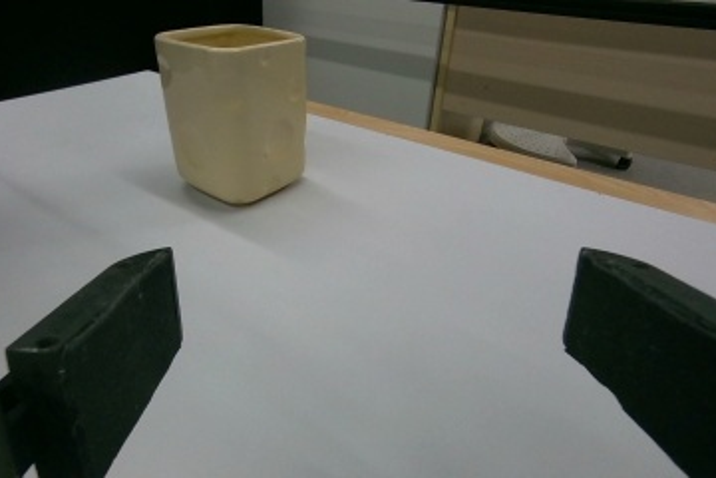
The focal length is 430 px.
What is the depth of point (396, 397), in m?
0.186
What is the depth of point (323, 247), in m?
0.278
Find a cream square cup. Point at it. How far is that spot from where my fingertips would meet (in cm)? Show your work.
Where the fingertips would meet: at (367, 264), depth ≈ 11.2 cm
Cream square cup: at (229, 64), depth ≈ 25.5 cm
Forward = object depth - fingertip depth = 25.5 - 11.2 = 14.3 cm
Right of the fingertips ≈ -7.0 cm
Down from the fingertips ≈ -10.9 cm
Straight-line distance = sqrt(forward^2 + right^2 + down^2) = sqrt(14.3^2 + (-7.0)^2 + (-10.9)^2) = 19.3 cm
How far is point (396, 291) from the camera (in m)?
0.244
